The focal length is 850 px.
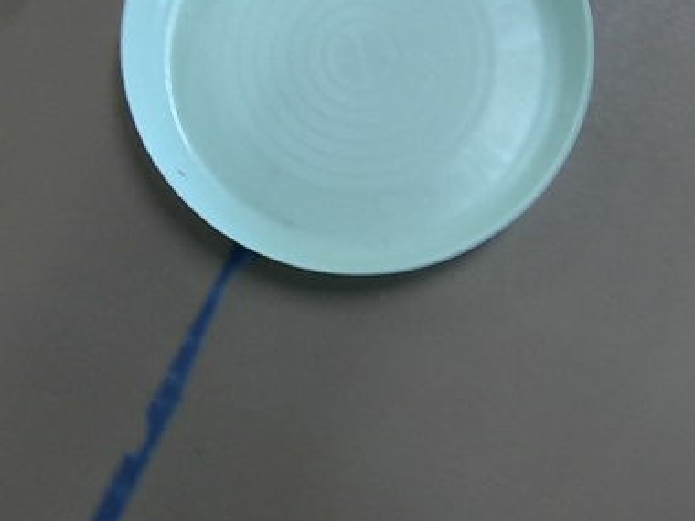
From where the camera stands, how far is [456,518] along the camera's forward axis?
33.5 centimetres

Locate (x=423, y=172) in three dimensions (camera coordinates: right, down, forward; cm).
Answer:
(3.1, -3.6, 34.1)

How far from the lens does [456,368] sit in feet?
1.116

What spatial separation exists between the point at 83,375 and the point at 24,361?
2.3 centimetres

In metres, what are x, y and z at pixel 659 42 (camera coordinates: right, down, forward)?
(0.133, -0.093, 0.349)

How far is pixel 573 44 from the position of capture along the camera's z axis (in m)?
0.337

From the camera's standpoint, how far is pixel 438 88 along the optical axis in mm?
344

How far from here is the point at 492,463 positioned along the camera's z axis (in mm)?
337

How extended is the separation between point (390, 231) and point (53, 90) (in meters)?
0.148

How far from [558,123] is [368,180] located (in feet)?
0.264

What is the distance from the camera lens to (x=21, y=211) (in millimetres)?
350

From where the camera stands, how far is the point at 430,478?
337 mm

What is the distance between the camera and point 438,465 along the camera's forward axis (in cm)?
33.7

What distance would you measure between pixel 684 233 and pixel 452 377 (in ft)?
0.375

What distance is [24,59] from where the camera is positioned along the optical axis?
0.356 meters

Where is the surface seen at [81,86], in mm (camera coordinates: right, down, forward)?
(-107, -71, 354)

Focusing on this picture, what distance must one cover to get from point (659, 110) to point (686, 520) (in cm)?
16.9

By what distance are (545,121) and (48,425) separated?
0.758 feet
